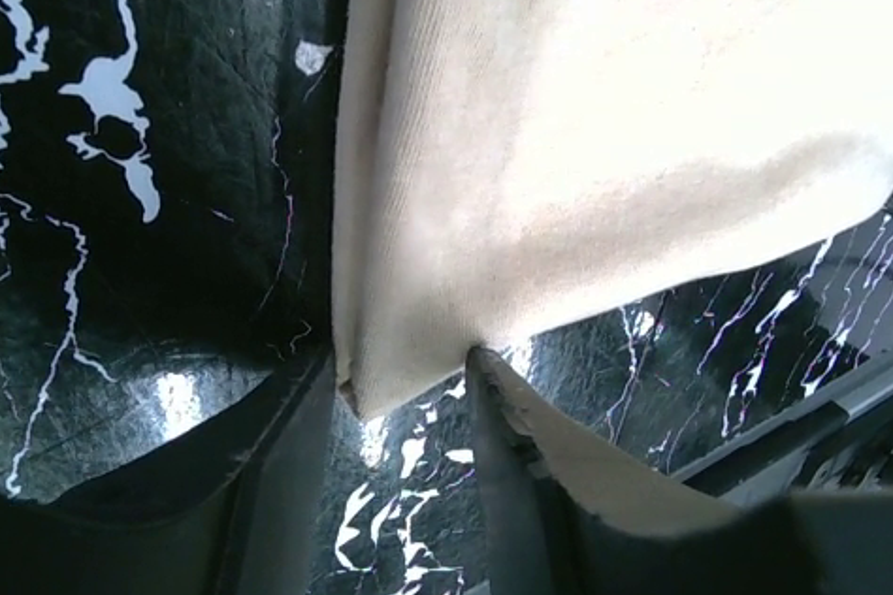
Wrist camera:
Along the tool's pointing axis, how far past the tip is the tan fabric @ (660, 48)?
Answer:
~0.052 metres
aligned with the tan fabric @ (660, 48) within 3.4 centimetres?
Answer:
nope
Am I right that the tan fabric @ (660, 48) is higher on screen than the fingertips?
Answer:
yep
